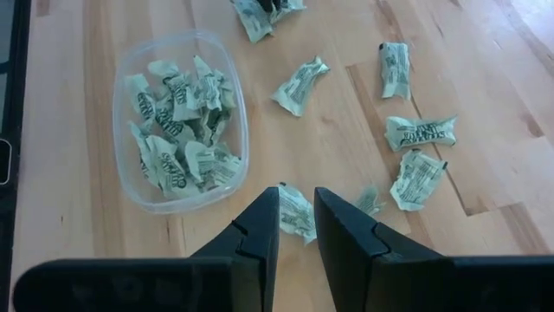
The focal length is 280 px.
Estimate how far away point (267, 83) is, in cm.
26.6
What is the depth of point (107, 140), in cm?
26.1
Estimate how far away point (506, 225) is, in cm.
20.7
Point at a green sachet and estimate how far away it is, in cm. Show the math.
Position in the image: (410, 133)
Edge pixels: (385, 134), (453, 133)
Apparent size = sqrt((453 - 385)^2 + (134 - 133)^2) = 68 px
True size: about 5.2 cm
Distance from the camera = focal length * true size / apparent size = 280 * 5.2 / 68 = 21.4 cm
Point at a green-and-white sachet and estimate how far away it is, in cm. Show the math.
Position in the image: (291, 95)
Edge pixels: (284, 108), (324, 63)
Apparent size = sqrt((324 - 284)^2 + (108 - 63)^2) = 60 px
True size: about 5.7 cm
Distance from the camera = focal length * true size / apparent size = 280 * 5.7 / 60 = 26.6 cm
